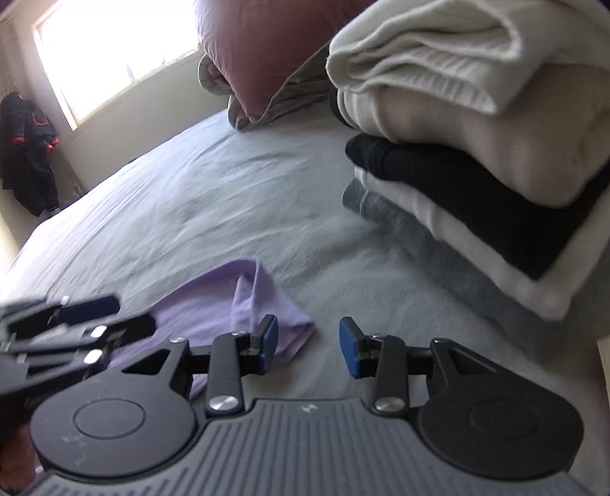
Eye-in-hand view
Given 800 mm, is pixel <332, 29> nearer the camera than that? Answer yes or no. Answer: yes
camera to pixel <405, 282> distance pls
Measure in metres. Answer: approximately 0.195 m
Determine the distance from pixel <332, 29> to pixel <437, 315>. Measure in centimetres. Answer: approximately 51.4 cm
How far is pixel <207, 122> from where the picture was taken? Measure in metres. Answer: approximately 1.077 m
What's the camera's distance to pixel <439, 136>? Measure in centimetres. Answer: approximately 10.6 cm
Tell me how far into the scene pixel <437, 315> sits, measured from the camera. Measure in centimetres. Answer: approximately 16.7 cm
